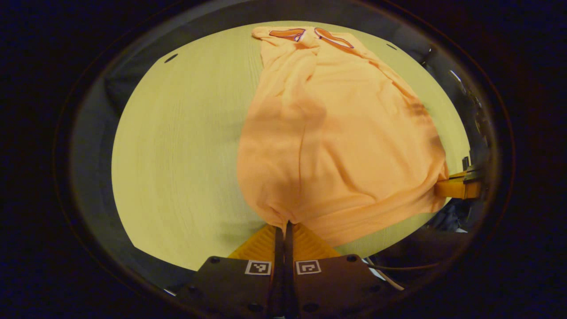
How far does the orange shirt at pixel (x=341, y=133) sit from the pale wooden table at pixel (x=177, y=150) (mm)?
About 220 mm.
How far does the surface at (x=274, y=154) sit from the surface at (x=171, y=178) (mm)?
About 155 mm.
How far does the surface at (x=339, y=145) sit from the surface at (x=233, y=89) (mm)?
About 172 mm.
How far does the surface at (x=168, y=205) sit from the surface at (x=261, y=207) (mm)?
About 149 mm.
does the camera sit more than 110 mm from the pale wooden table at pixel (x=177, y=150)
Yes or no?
Yes.
